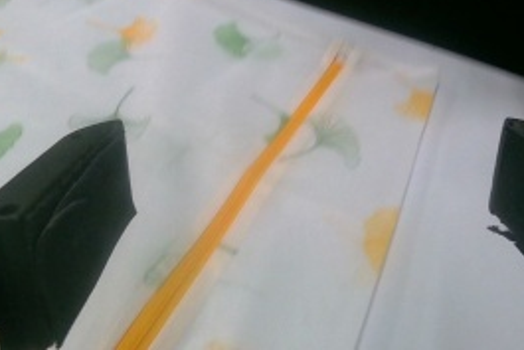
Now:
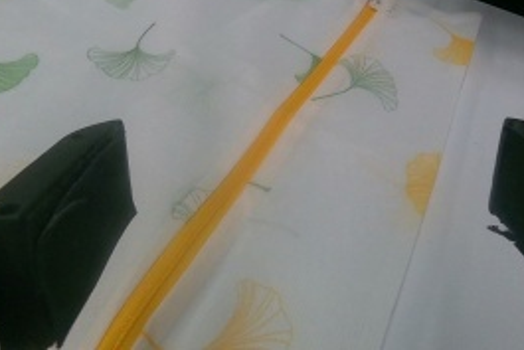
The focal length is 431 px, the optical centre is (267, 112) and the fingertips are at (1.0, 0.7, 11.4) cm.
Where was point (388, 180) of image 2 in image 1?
[348, 237]
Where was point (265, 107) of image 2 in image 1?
[235, 170]
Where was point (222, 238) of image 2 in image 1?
[192, 302]
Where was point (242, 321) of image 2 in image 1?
out of view
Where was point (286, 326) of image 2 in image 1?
out of view
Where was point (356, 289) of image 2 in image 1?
[317, 347]
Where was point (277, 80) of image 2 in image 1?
[247, 141]
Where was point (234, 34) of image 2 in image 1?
[208, 96]
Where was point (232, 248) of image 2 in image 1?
[201, 311]
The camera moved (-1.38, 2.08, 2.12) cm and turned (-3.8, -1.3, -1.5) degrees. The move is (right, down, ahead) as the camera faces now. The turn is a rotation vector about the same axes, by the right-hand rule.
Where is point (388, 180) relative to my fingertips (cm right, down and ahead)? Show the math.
In image 1: (348, 237)
Lens distortion: small
Without the rotation = (348, 237) rotated by (3.8, 1.3, 1.5) degrees = (354, 209)
Disparity in x = 354 - 388 = -34 px
Pixels from centre = 354 - 267 = 87 px
Depth = (focal length × move right - pixels from centre × move ahead) / disparity = (431 × (-1.38) - 87 × 2.12) / (-34) = (-594.78 - 184.44) / (-34) = -779.22 / (-34) = 22.9 cm
Right of the camera = (x - centre x) × depth / focal length = (388 - 267) × 22.9 / 431 = 6.4 cm
Down from the camera = (y - centre y) × depth / focal length = (180 - 112) × 22.9 / 431 = 3.6 cm
From the fingertips = (right, down, depth) - fingertips = (6.4, 3.6, 22.9) - (1.0, 0.7, 11.4) = (5.4, 2.9, 11.5) cm
Between the fingers? no
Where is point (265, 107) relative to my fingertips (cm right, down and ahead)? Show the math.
In image 1: (235, 170)
Lens distortion: small
Without the rotation = (235, 170) rotated by (3.8, 1.3, 1.5) degrees = (244, 140)
Disparity in y = 140 - 107 = 33 px
Pixels from centre = 140 - 112 = 28 px
Depth = (focal length × move down - pixels from centre × move ahead) / disparity = (431 × 2.08 - 28 × 2.12) / 33 = (896.48 - 59.36) / 33 = 837.12 / 33 = 25.4 cm
Right of the camera = (x - centre x) × depth / focal length = (265 - 267) × 25.4 / 431 = -0.1 cm
Down from the camera = (y - centre y) × depth / focal length = (107 - 112) × 25.4 / 431 = -0.3 cm
From the fingertips = (right, down, depth) - fingertips = (-0.1, -0.3, 25.4) - (1.0, 0.7, 11.4) = (-1.1, -1.0, 14.0) cm
Between the fingers? no
